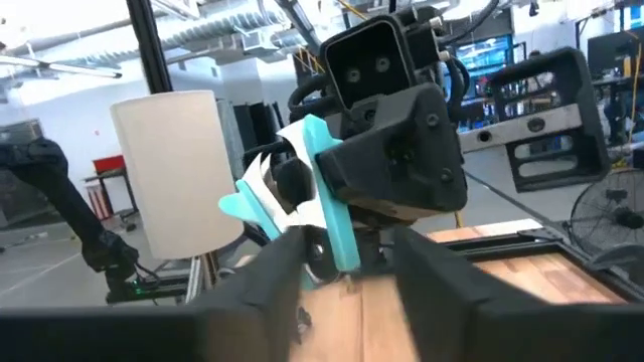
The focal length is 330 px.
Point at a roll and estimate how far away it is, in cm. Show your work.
Location: (166, 122)
Opposite edges: (160, 94), (196, 255)
Apparent size = √((196 - 160)² + (255 - 94)²) = 165 px
Real size ≈ 24.3 cm
Distance = focal length × real size / apparent size = 330 × 24.3 / 165 = 48.6 cm
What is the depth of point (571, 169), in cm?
14.4
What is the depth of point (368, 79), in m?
0.195
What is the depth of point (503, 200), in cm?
337.9
